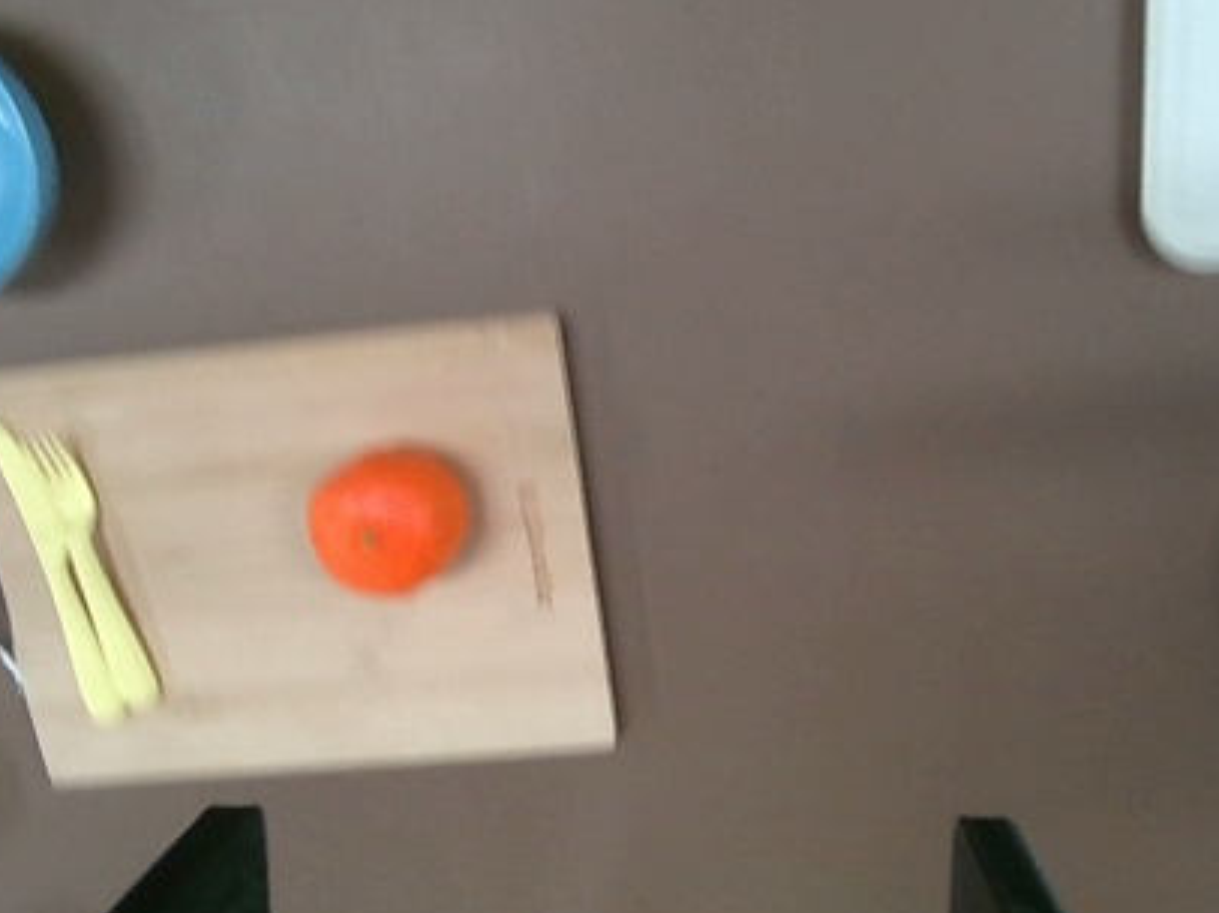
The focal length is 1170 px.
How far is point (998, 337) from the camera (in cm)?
58.2
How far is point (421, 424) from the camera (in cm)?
59.6
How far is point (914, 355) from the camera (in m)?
0.587
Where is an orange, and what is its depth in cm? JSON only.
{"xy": [391, 518], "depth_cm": 55.1}
